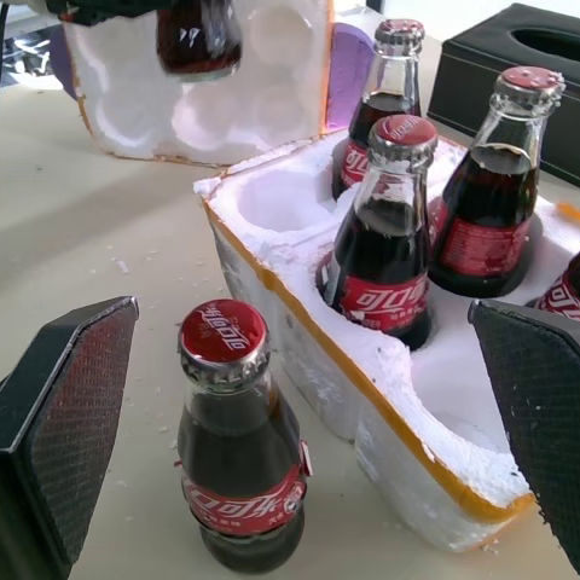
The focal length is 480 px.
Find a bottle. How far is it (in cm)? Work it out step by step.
Position in the image: (480, 216)
Endpoints: (468, 294), (512, 68)
Apparent size = sqrt((512 - 468)^2 + (294 - 68)^2) = 230 px
Physical size: about 11.8 cm
Depth = focal length * physical size / apparent size = 480 * 11.8 / 230 = 24.6 cm
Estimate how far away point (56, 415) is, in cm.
6.3
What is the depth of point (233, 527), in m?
0.195
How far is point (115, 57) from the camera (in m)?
0.444
